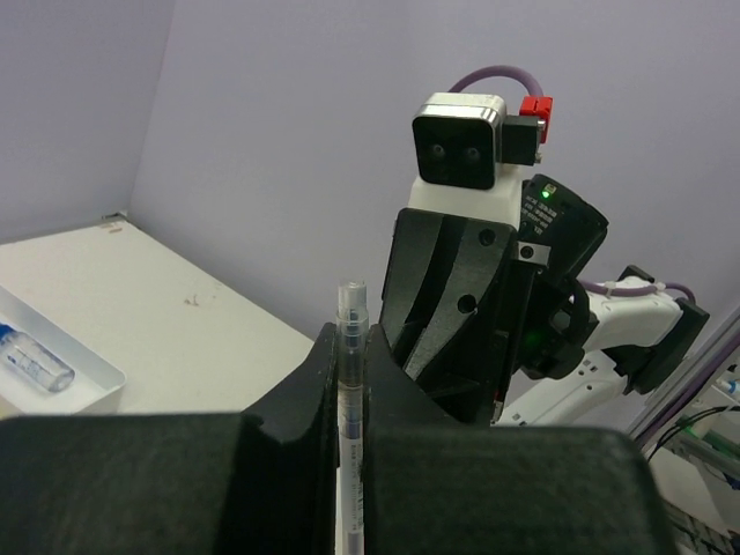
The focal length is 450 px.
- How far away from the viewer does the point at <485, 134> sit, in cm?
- 20.3 centimeters
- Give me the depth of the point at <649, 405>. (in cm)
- 69.2 centimeters
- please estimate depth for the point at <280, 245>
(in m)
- 0.852 meters
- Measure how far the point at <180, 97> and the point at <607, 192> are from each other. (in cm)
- 75.5 centimeters
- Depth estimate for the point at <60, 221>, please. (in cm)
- 79.9 centimeters
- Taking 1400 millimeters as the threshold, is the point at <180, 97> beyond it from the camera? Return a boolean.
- false
